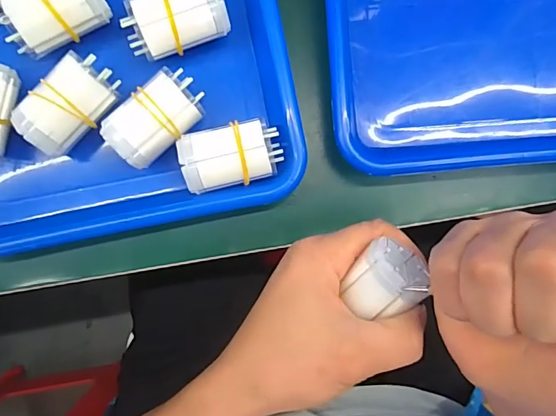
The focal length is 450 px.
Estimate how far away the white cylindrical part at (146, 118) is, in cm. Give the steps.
Edges: (113, 150), (192, 78)
Actual span ≈ 6.9 cm
Span in the image = √((192 − 113)² + (150 − 78)²) = 107 px
Distance from the camera = focal length × actual span / span in the image = 450 × 6.9 / 107 = 29.0 cm
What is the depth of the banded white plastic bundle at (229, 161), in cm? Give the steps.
Edges: (181, 170), (280, 144)
Actual span ≈ 6.8 cm
Span in the image = √((280 − 181)² + (170 − 144)²) = 102 px
Distance from the camera = focal length × actual span / span in the image = 450 × 6.8 / 102 = 30.0 cm
